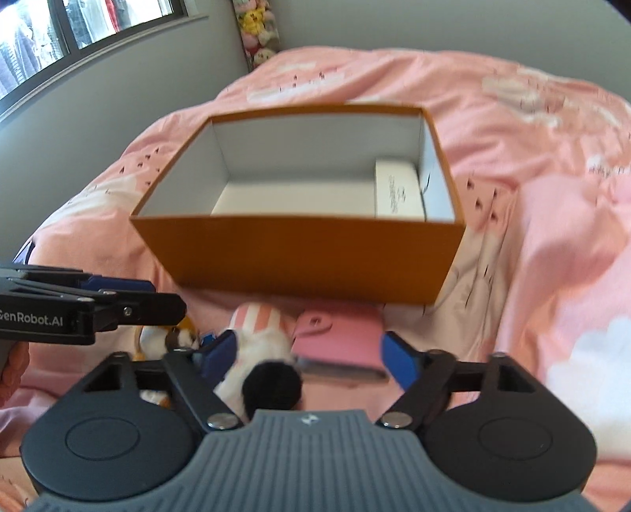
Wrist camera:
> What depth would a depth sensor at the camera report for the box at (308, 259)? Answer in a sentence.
Its depth is about 0.25 meters.
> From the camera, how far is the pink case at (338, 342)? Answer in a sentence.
The depth is 0.23 meters.
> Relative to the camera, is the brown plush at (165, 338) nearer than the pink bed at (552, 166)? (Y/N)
Y.
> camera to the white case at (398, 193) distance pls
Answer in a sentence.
It's 0.34 meters away.
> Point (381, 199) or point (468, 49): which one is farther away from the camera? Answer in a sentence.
Point (468, 49), it's more distant.
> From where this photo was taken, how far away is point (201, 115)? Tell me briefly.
Approximately 0.54 meters.
